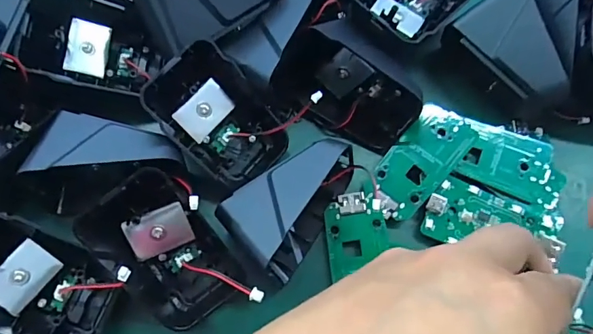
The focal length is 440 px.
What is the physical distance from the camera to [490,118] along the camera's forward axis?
0.809 feet

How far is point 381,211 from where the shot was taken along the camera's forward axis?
0.726 feet

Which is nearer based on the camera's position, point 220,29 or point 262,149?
point 220,29

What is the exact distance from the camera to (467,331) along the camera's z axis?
11.0cm

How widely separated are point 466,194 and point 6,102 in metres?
0.228

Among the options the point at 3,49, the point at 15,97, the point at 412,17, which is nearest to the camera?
the point at 3,49

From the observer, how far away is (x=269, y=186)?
19.6 centimetres

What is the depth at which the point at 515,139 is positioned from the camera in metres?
0.227

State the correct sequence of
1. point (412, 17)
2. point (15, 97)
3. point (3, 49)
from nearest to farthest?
point (3, 49) < point (15, 97) < point (412, 17)

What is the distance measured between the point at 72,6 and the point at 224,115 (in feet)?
0.308

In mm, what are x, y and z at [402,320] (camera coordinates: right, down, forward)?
(27, 40, 116)

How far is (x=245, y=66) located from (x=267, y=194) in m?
0.063

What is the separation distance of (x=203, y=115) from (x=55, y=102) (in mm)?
72

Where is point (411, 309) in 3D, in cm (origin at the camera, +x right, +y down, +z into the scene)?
(3.0, 3.8, 11.7)

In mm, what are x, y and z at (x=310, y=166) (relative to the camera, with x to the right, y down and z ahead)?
(6, 0, 195)

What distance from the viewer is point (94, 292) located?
206 mm

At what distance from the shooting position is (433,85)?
256 millimetres

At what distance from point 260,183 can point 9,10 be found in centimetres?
13.5

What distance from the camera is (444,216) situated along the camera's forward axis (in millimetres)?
222

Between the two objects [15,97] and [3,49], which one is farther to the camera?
[15,97]

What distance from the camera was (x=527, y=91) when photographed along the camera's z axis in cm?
21.9

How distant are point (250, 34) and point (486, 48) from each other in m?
0.119
